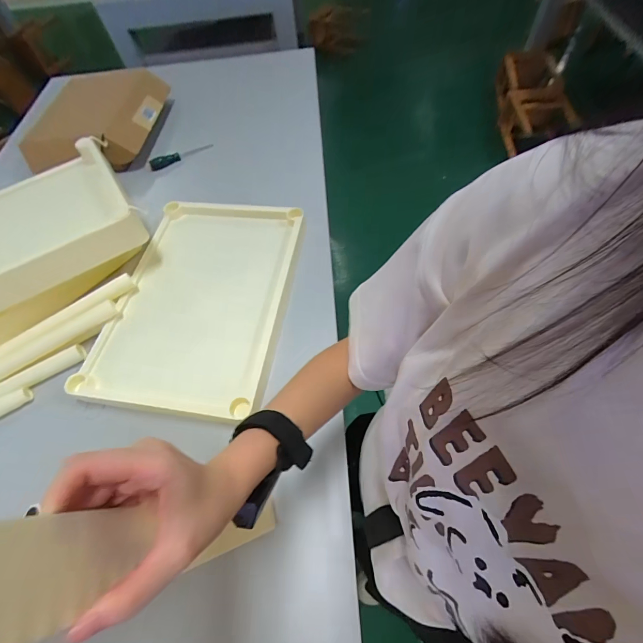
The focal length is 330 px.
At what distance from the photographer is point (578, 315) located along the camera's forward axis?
142 millimetres

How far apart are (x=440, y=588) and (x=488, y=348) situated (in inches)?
7.60

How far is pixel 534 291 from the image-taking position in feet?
0.511

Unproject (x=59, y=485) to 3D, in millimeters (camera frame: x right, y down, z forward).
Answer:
(-121, 76, 155)

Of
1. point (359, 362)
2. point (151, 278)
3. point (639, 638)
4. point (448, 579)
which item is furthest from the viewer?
point (151, 278)

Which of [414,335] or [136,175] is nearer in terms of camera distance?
[414,335]

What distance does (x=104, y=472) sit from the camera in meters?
0.165

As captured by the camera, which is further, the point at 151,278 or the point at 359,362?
the point at 151,278

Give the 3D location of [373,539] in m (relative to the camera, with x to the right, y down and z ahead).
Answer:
(0.059, 0.250, 0.382)

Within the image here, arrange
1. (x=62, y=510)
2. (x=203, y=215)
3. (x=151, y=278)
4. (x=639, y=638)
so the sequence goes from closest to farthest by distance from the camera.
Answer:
(x=639, y=638)
(x=62, y=510)
(x=151, y=278)
(x=203, y=215)

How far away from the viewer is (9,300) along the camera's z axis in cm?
58.8

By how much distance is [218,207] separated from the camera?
0.776 metres

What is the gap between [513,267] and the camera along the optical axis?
0.164 meters

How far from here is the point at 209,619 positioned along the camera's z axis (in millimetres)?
489

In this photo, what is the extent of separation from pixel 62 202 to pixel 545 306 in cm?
100.3

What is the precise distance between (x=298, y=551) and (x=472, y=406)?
455 millimetres

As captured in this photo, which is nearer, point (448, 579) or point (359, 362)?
point (448, 579)

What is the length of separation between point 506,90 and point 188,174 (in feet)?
7.493

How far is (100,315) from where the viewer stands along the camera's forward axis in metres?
0.639

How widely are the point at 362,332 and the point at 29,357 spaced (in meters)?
0.648

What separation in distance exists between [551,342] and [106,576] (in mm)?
239

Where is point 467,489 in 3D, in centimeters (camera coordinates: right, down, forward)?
(8.5, 9.7, 19.4)

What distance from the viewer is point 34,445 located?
0.568 m
